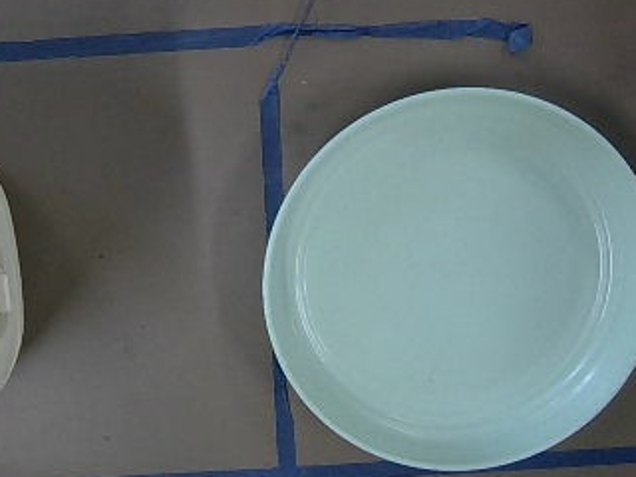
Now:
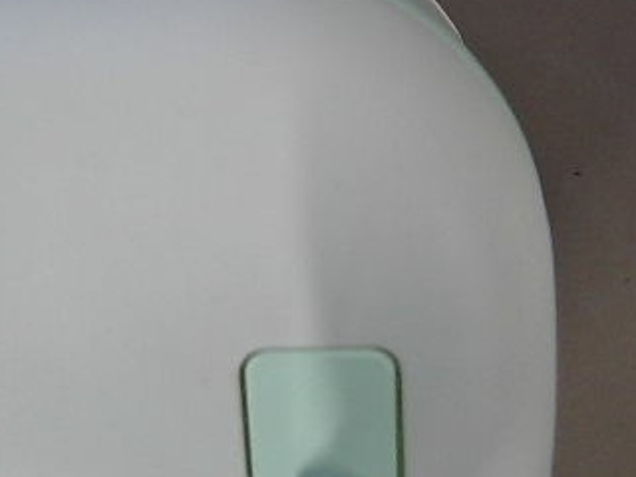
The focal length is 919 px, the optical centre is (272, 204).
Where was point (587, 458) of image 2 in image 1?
[133, 455]
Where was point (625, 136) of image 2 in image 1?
[126, 231]
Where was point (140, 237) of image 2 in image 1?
out of view
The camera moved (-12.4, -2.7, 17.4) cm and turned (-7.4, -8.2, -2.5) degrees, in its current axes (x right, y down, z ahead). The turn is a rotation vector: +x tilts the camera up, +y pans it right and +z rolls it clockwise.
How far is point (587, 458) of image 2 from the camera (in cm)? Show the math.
In image 1: (133, 455)
Lens distortion: small
Without the rotation = (133, 455) rotated by (7.4, 8.2, 2.5) degrees = (260, 326)
Disparity in x = 260 - 587 = -327 px
Pixels from centre = 260 - 272 = -12 px
Depth = (focal length * move right - pixels from centre * move ahead) / disparity = (919 * (-12.4) - (-12) * 17.4) / (-327) = (-11395.6 - (-208.8)) / (-327) = -11186.8 / (-327) = 34.2 cm
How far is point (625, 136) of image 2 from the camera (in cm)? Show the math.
In image 1: (126, 231)
Lens distortion: small
Without the rotation = (126, 231) rotated by (7.4, 8.2, 2.5) degrees = (260, 109)
Disparity in x = 260 - 625 = -365 px
Pixels from centre = 260 - 272 = -12 px
Depth = (focal length * move right - pixels from centre * move ahead) / disparity = (919 * (-12.4) - (-12) * 17.4) / (-365) = (-11395.6 - (-208.8)) / (-365) = -11186.8 / (-365) = 30.6 cm
